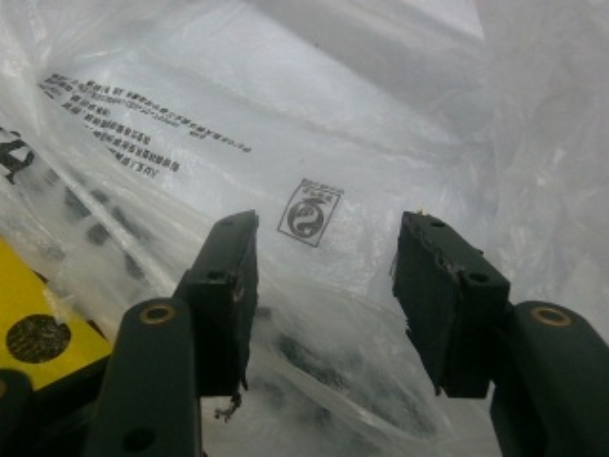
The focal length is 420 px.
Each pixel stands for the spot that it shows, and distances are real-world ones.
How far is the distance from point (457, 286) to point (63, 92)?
0.186 metres

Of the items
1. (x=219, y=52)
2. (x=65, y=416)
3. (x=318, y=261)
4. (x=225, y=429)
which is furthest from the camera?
(x=219, y=52)

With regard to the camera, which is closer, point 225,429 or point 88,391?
point 88,391

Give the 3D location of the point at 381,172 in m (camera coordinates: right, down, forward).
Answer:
(0.031, -0.023, 0.169)

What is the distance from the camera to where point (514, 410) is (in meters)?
0.068

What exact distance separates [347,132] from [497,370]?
5.13 inches

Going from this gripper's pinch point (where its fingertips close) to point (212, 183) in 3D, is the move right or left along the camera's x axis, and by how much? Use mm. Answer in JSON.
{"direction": "left", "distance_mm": 40}

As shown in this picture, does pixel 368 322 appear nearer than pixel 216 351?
No

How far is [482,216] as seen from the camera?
163 millimetres

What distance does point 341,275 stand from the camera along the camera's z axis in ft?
0.476

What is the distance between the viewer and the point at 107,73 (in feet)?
0.620

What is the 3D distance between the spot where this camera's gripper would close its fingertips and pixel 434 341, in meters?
0.041

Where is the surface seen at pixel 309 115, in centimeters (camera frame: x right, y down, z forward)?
(0.2, -5.1, 18.8)

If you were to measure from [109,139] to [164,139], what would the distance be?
2.4 cm

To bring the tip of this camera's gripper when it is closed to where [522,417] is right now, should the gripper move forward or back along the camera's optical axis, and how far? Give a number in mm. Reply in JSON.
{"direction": "back", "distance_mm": 48}

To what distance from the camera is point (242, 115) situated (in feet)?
0.598

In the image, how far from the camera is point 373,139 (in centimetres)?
18.1

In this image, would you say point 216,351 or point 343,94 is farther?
point 343,94

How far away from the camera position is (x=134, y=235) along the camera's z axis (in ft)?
0.471

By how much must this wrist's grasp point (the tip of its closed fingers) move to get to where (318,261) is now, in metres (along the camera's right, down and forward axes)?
(0.001, 0.005, 0.034)

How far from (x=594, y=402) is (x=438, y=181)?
0.124 metres

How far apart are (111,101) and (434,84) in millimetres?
152

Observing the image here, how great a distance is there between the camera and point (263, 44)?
0.218 m

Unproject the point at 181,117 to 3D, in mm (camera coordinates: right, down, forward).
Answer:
(-53, -48, 175)

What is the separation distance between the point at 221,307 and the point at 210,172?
0.096 meters

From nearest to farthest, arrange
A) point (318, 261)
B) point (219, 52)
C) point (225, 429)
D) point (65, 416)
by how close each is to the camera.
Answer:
1. point (65, 416)
2. point (225, 429)
3. point (318, 261)
4. point (219, 52)

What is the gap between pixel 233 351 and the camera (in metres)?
0.077
